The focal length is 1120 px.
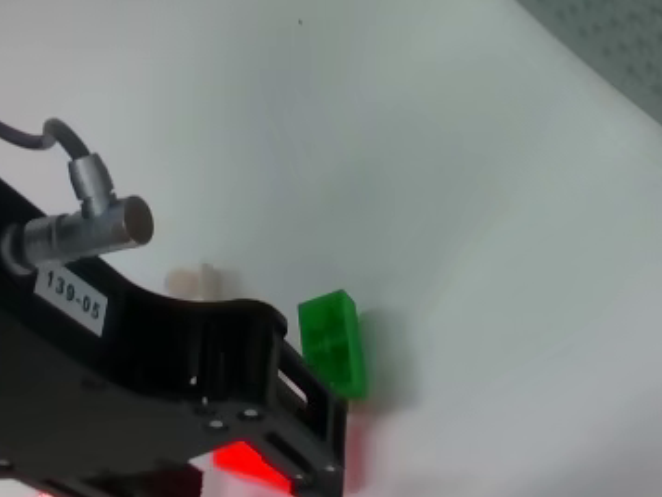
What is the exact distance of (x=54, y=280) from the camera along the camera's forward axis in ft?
0.765

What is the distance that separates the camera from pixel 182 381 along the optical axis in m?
0.253

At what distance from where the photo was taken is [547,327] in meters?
0.315

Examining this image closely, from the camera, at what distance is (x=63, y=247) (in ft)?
0.733

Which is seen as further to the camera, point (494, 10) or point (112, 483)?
point (494, 10)

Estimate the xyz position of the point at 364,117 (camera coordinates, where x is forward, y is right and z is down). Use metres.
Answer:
(0.379, 0.011, -0.044)

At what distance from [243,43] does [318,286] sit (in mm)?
114

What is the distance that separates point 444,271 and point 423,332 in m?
0.020

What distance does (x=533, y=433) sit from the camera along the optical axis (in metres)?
0.304

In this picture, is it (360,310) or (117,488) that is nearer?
(117,488)

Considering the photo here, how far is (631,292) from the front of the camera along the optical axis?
308 millimetres

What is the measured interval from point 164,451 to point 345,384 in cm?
6.9

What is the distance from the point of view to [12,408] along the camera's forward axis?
9.72 inches

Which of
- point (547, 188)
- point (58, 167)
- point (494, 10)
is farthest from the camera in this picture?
point (58, 167)

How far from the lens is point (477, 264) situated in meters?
0.334

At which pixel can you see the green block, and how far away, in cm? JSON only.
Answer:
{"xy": [334, 342], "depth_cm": 33.3}

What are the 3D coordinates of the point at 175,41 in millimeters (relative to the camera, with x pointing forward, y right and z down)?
(441, -61, -81)

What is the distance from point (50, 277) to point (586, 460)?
146 millimetres

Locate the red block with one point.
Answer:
(262, 464)
